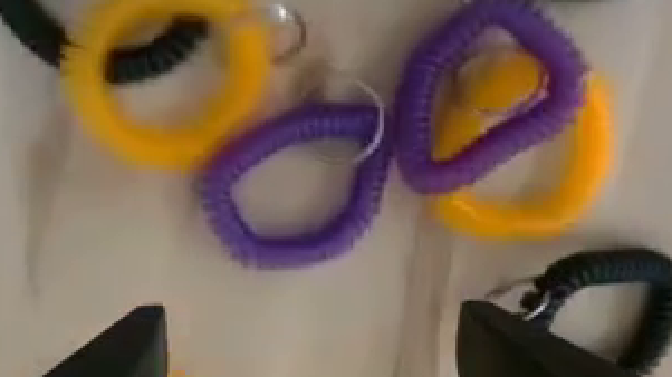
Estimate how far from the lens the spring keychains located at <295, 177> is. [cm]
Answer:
19.7 centimeters
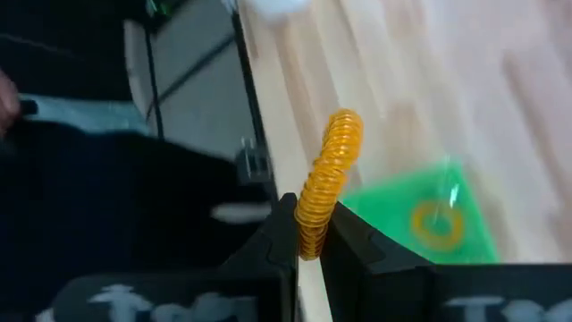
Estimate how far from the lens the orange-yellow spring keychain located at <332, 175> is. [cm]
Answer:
9.8 centimeters
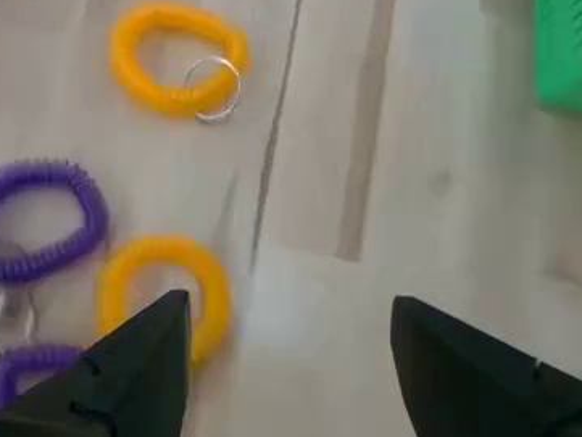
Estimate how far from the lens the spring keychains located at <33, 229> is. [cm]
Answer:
18.3 centimeters
